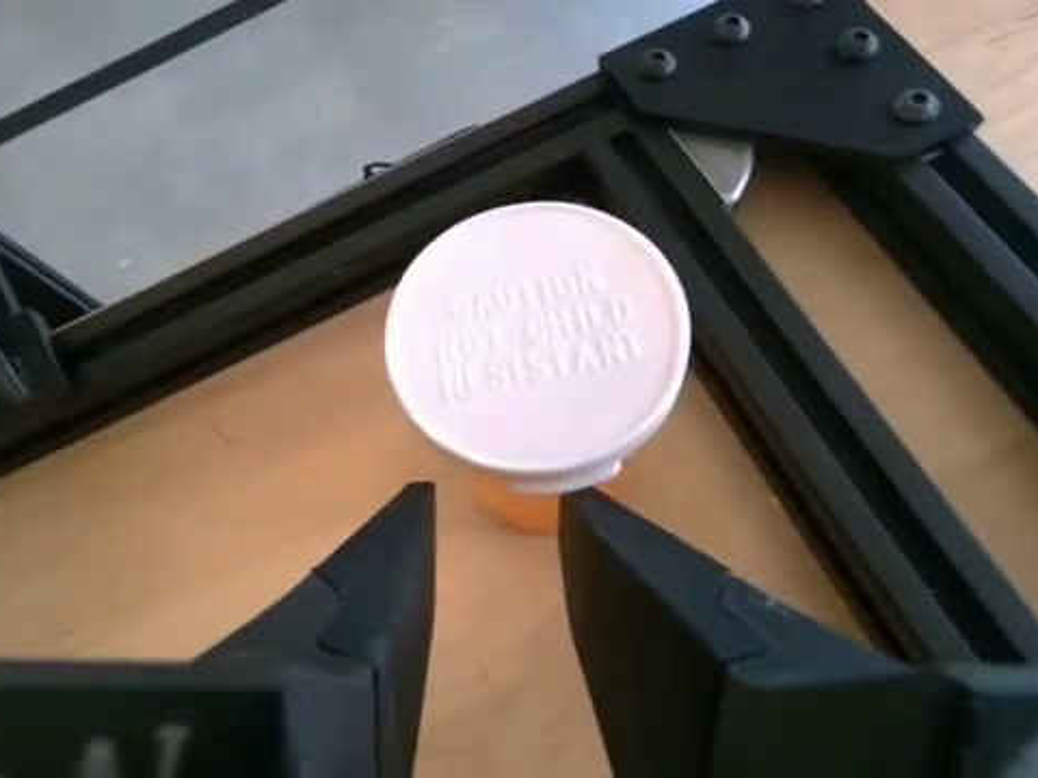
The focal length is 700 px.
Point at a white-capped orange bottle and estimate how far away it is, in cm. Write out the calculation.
Position in the image: (539, 323)
Endpoints: (430, 439), (653, 248)
Span in pixels = √((653 − 430)² + (439 − 248)²) = 294 px
Actual span ≈ 4.3 cm
Depth = focal length × actual span / span in pixels = 700 × 4.3 / 294 = 10.2 cm
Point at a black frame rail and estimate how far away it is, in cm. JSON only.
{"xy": [790, 74], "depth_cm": 16.2}
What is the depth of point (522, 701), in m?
0.15
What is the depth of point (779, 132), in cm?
15.7
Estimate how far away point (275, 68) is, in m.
1.25
